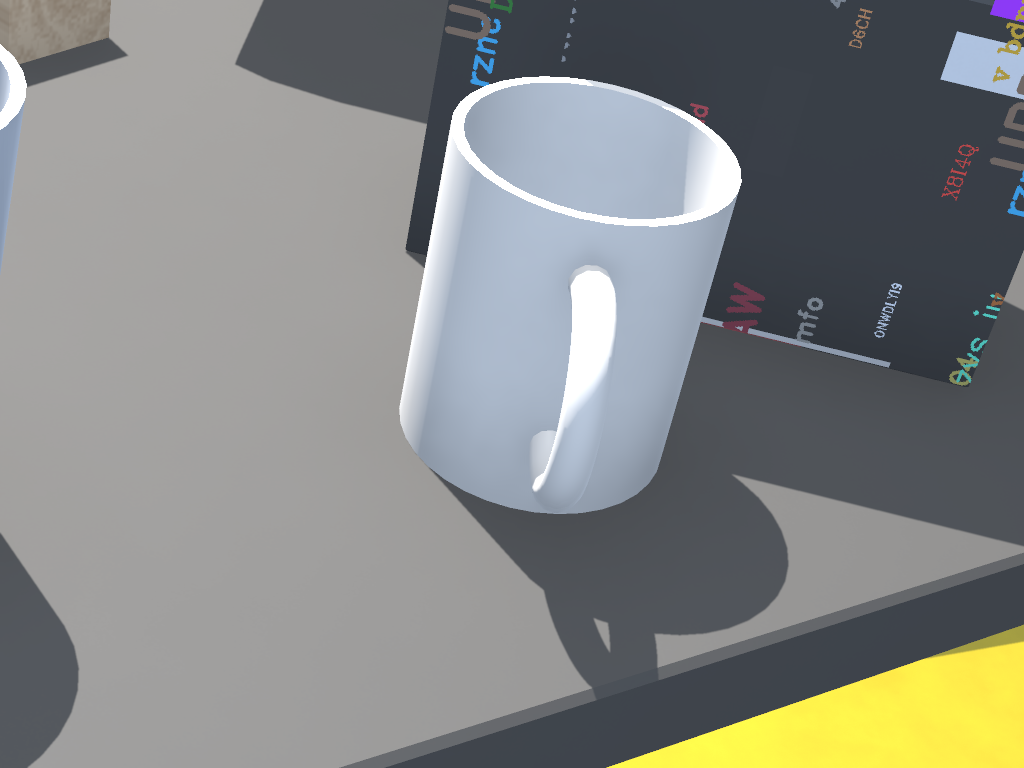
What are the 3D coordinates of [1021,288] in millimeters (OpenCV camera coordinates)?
(164, -31, 590)

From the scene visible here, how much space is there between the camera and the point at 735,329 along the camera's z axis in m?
0.537

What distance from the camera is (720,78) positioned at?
49.4 centimetres

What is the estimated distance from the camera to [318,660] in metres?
0.399

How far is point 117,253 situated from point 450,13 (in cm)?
11.5

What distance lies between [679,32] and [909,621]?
6.52 inches

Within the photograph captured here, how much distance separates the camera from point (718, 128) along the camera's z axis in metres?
0.502

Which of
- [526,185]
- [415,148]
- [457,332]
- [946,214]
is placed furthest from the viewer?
[415,148]

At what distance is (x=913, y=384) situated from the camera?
0.532 meters

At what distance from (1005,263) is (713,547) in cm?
12.8

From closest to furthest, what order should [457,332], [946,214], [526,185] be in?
[457,332]
[526,185]
[946,214]

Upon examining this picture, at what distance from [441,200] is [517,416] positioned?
54mm

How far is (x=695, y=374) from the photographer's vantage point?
516 mm

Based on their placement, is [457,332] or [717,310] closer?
[457,332]

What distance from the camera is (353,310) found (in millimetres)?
511

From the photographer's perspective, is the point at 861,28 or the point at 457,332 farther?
the point at 861,28

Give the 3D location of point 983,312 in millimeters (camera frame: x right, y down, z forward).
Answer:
(134, -20, 520)

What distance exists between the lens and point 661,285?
16.53 inches

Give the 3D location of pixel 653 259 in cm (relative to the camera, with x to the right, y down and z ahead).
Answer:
(3.2, -2.8, 41.4)

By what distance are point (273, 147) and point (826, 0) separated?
18.7cm

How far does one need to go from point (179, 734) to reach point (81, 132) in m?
0.248

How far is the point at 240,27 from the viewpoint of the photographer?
0.640m
